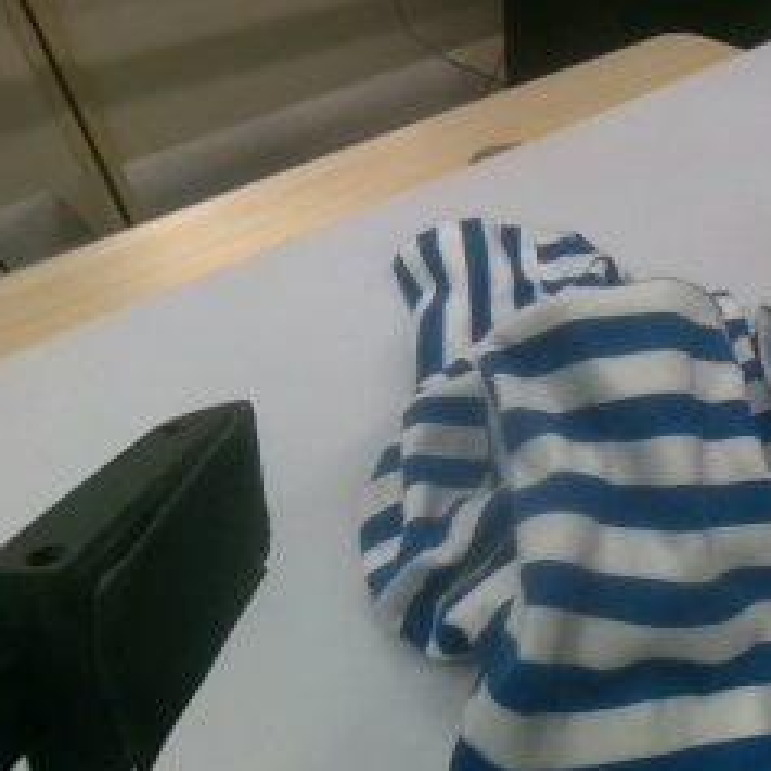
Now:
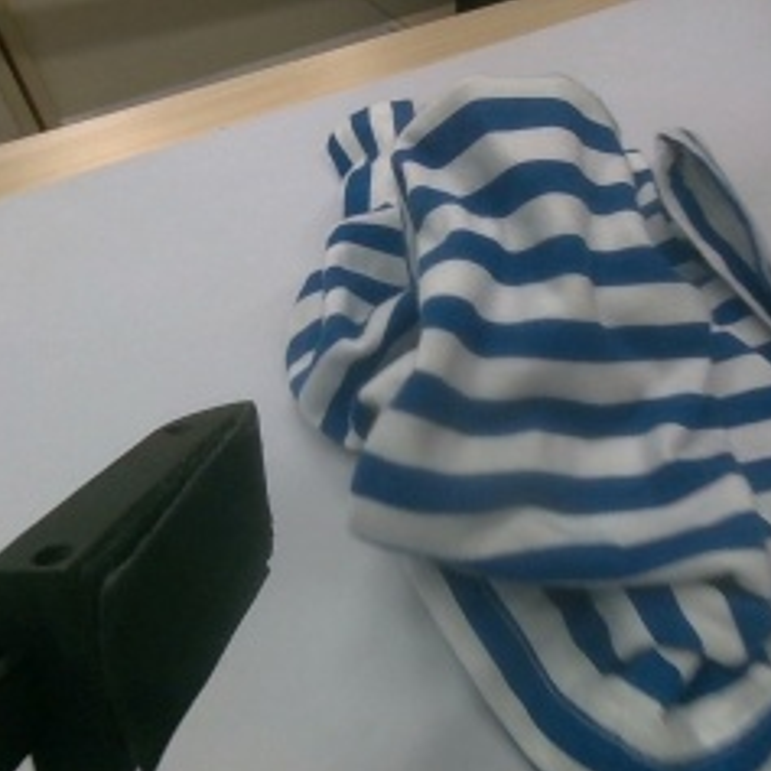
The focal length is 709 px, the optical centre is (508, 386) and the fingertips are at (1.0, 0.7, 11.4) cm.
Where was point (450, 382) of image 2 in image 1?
[555, 664]
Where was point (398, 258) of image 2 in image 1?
[479, 431]
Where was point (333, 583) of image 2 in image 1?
out of view
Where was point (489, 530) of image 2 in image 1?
out of view
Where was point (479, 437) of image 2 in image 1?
[586, 713]
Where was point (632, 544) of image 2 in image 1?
out of view
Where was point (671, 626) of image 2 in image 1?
out of view
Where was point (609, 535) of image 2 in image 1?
out of view
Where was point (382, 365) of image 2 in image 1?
[467, 583]
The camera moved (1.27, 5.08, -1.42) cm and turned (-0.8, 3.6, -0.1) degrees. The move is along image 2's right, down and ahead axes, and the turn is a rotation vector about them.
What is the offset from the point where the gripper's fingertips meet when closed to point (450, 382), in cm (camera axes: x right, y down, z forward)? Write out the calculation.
In image 1: (555, 664)
Lens distortion: small
Corrected for the turn = (555, 664) rotated by (0.8, -3.6, 0.1) degrees = (510, 652)
Disparity in y = 652 − 382 = 270 px
Pixels from centre = 652 − 386 = 266 px
Depth = (focal length × move down − pixels from centre × move ahead) / disparity = (709 × 5.08 − 266 × (-1.42)) / 270 = (3601.72 − (-377.72)) / 270 = 3979.44 / 270 = 14.7 cm
Right of the camera = (x − centre x) × depth / focal length = (450 − 508) × 14.7 / 709 = -1.2 cm
Down from the camera = (y − centre y) × depth / focal length = (382 − 386) × 14.7 / 709 = -0.1 cm
From the fingertips = (right, down, depth) − fingertips = (-1.2, -0.1, 14.7) − (1.0, 0.7, 11.4) = (-2.2, -0.8, 3.3) cm
Would the fingertips close on that exact spot? no
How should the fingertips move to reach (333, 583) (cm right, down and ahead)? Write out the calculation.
In image 1: out of view, so can't triangulate
Depth by eye ≈ 17.3 cm
Right of the camera = (x − centre x) × depth / focal length = (333 − 508) × 17.3 / 709 = -4.3 cm
Down from the camera = (y − centre y) × depth / focal length = (583 − 386) × 17.3 / 709 = 4.8 cm
From the fingertips = (right, down, depth) − fingertips = (-4.3, 4.8, 17.3) − (1.0, 0.7, 11.4) = (-5.3, 4.1, 5.9) cm
Would the fingertips close on that exact spot? no
